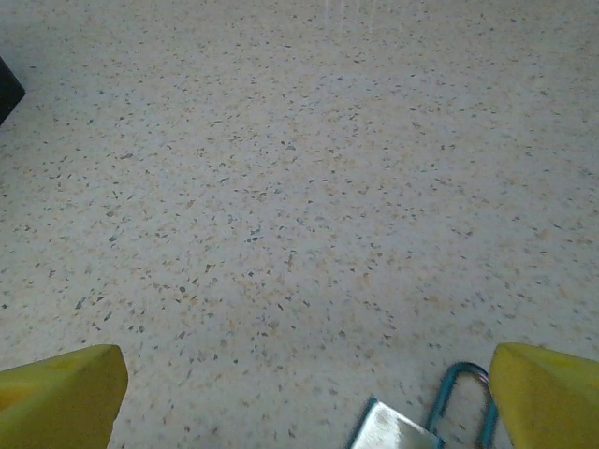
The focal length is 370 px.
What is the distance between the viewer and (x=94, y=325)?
16.4 cm

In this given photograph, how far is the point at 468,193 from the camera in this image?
0.679 ft

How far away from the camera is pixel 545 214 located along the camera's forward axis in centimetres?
19.8

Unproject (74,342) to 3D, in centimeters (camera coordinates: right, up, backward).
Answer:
(-10.0, -5.0, -15.9)

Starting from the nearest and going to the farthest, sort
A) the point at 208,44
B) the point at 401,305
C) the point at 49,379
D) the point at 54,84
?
the point at 49,379 < the point at 401,305 < the point at 54,84 < the point at 208,44

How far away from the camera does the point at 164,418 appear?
14.3cm

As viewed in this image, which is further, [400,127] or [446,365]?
[400,127]

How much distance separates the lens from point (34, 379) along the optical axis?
73mm

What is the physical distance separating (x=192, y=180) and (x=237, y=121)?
0.184 ft

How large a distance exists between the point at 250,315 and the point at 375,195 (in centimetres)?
9.6

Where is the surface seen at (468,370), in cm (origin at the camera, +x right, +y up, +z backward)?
(6.9, -5.9, -15.1)

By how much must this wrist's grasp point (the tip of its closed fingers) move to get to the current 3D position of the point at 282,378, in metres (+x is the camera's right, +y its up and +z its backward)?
(-0.009, -0.028, -0.058)

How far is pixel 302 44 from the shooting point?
0.973 feet

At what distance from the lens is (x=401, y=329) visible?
0.16 metres

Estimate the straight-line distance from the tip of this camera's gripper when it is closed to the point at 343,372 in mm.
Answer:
67

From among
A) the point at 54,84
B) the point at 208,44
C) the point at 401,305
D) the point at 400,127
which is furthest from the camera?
the point at 208,44

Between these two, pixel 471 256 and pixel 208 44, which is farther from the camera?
pixel 208 44

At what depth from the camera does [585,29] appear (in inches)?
12.16

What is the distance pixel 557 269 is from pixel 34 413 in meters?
0.21

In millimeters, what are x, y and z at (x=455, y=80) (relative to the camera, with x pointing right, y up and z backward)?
(114, 109, -268)

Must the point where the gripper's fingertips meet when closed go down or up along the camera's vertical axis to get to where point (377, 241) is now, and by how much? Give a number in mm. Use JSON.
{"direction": "up", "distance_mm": 28}

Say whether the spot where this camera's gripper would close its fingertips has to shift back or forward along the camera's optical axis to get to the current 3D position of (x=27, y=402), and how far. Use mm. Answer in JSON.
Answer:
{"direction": "back", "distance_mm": 29}

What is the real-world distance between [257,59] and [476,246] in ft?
0.69

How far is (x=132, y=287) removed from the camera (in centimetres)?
17.4

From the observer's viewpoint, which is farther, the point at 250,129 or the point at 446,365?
the point at 250,129

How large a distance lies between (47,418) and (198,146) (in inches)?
7.26

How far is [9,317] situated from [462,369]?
0.20 m
